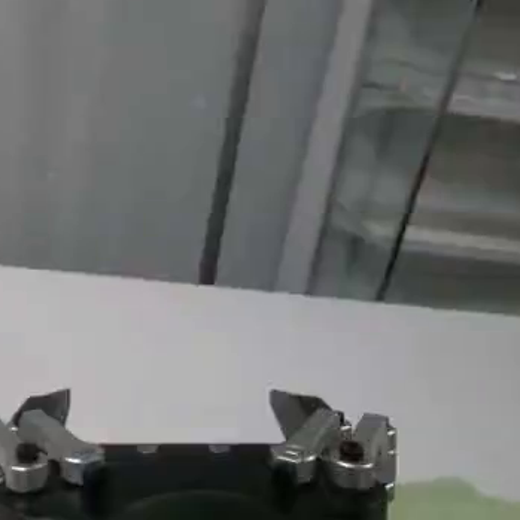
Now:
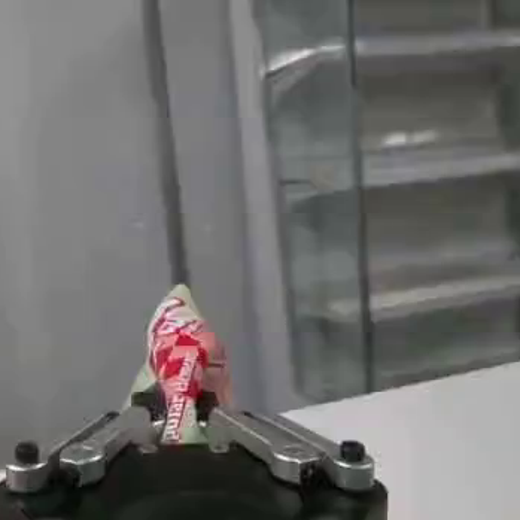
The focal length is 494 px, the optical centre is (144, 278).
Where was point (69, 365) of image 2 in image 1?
[97, 213]
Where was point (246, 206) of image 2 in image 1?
[318, 102]
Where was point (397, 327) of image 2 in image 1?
[423, 262]
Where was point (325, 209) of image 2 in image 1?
[398, 124]
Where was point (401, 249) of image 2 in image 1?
[459, 191]
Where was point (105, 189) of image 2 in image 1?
[178, 43]
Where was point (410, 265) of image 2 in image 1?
[461, 211]
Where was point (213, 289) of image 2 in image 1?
[256, 179]
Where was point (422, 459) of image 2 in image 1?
[393, 360]
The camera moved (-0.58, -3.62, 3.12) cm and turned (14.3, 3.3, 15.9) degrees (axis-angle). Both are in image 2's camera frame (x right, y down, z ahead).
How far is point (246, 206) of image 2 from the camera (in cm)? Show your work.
Match in image 1: (318, 102)
Lens distortion: small
Without the rotation = (318, 102) rotated by (-14.3, -3.3, -15.9) degrees = (243, 199)
Shift in y = 199 − 206 = -7 px, too small to triangulate
Depth ≈ 188.1 cm
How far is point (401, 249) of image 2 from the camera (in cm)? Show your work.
Match in image 1: (459, 191)
Lens distortion: small
Without the rotation = (459, 191) rotated by (-14.3, -3.3, -15.9) degrees = (395, 241)
Shift in y = 241 − 249 = -8 px, too small to triangulate
Depth ≈ 176.9 cm
